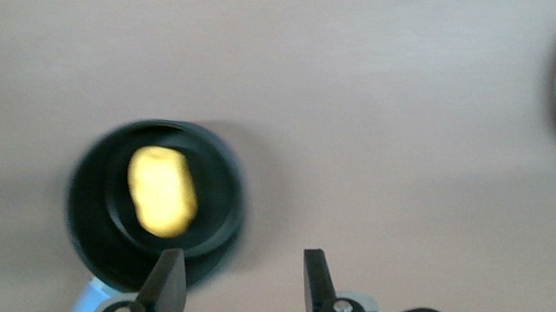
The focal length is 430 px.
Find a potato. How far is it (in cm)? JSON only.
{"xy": [160, 191], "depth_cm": 42.1}
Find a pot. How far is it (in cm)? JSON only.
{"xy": [92, 229], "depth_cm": 41.9}
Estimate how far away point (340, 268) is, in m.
0.478
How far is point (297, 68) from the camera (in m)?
0.471
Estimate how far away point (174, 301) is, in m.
0.145
